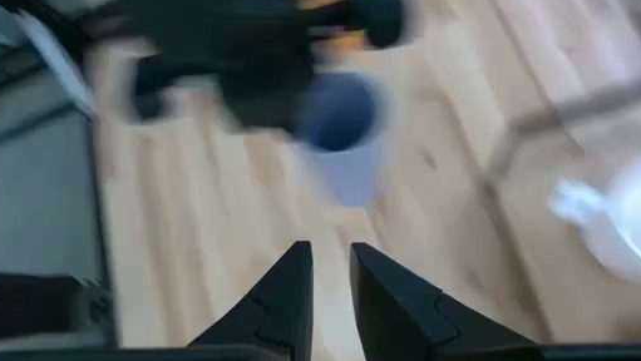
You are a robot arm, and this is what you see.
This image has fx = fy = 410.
- Which is closest to the camera between point (586, 54) and point (259, 302)?
- point (259, 302)
- I want to know how far point (0, 70) is from the camera. Give it in meters.
- about 0.697 meters
- depth from camera for point (582, 166)
Give it in meters.
- about 0.432 meters
- How far is point (85, 18) from me, looking through this camera? Give it in meters.
- about 0.665 meters
- Say how far point (586, 54) is from point (306, 312). Give it in meters.
- about 0.526 meters
- What's the straight distance from point (582, 166) over to point (338, 341)? Give it in meters.
- about 0.319 meters
- how far away is point (306, 312) from the camera in this shot
Give it in meters.
- about 0.073 meters
- What depth would a depth sensor at the camera report for point (338, 341)? Give it in meters.
- about 0.455 meters
